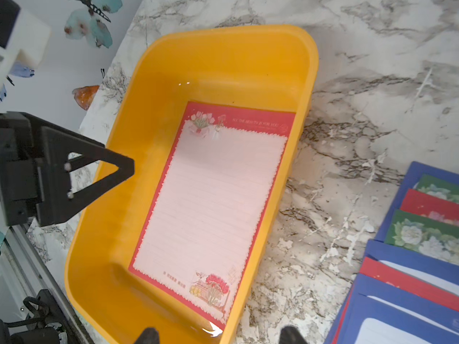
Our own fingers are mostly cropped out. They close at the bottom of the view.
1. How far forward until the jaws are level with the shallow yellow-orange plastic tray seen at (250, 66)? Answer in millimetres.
About 277 millimetres
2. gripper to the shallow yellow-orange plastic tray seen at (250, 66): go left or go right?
Right
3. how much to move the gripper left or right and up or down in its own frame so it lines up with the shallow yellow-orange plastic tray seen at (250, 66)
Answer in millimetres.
Right 44 millimetres; up 97 millimetres
